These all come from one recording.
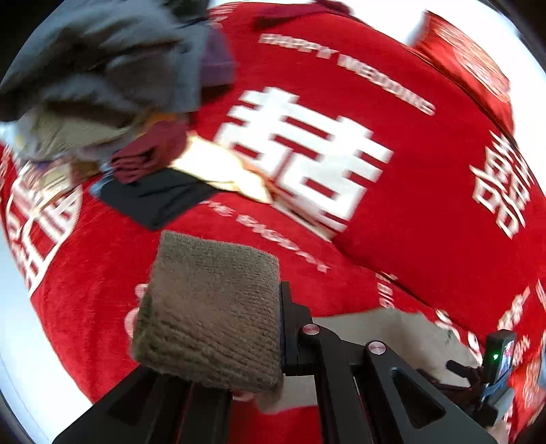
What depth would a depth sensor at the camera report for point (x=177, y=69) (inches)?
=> 10.9 inches
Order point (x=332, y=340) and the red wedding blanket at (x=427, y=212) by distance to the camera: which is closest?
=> Point (x=332, y=340)
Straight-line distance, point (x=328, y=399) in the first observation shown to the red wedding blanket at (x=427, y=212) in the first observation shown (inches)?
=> 17.9 inches
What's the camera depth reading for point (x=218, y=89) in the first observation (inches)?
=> 16.1 inches
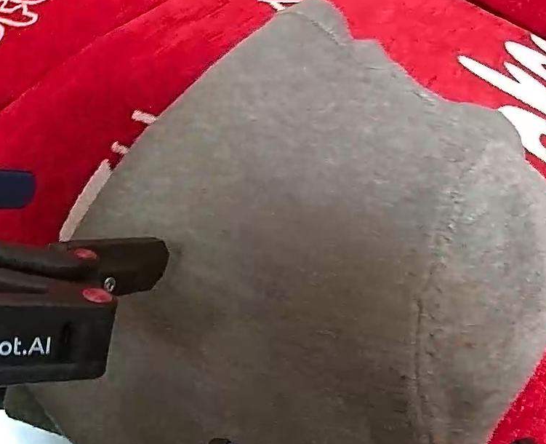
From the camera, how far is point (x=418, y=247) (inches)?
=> 7.0 inches
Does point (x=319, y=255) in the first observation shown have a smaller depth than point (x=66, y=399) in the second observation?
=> No
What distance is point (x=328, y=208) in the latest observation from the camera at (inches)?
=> 7.4 inches
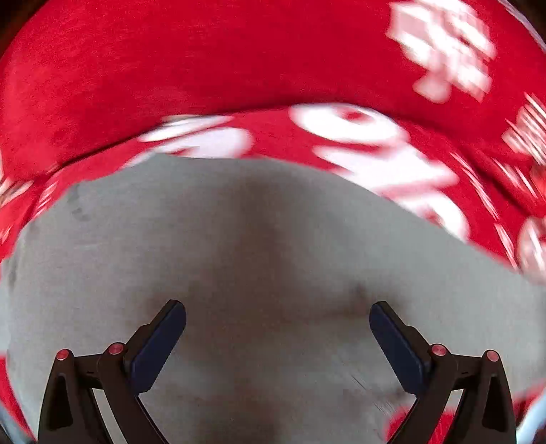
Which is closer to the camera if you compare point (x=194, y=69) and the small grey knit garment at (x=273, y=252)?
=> The small grey knit garment at (x=273, y=252)
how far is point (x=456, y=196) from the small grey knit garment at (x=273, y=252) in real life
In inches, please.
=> 8.6 inches
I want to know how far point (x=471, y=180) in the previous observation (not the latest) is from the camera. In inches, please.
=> 7.8 inches
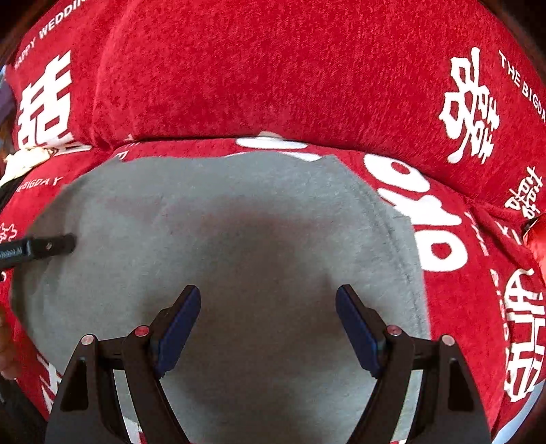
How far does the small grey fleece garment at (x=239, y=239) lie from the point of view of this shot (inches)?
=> 6.4 inches
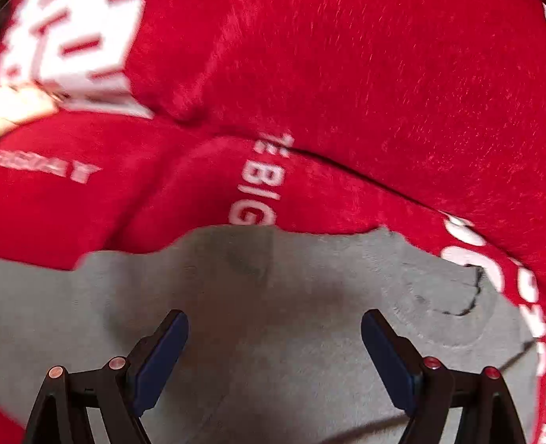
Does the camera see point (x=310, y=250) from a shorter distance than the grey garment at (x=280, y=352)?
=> No
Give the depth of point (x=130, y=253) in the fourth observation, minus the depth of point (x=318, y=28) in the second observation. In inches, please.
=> -3.9 inches
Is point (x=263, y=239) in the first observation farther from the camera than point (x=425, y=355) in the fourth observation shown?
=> Yes
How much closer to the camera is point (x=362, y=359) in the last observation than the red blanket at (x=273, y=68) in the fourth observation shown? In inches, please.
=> 2.3 inches
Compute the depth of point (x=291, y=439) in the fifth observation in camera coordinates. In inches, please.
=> 3.5 inches
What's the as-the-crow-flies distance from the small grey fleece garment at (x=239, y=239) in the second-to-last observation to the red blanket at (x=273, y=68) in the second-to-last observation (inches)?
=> 7.5 inches
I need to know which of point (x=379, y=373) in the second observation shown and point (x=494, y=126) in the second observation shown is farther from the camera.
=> Point (x=494, y=126) in the second observation shown
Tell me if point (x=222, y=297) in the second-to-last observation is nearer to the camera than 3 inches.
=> No
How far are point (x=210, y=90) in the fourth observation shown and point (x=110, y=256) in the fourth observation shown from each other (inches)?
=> 8.5 inches
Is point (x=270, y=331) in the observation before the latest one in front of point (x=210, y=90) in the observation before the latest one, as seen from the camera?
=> Yes
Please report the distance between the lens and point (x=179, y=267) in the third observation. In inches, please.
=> 5.2 inches
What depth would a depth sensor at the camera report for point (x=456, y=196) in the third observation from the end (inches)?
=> 7.2 inches
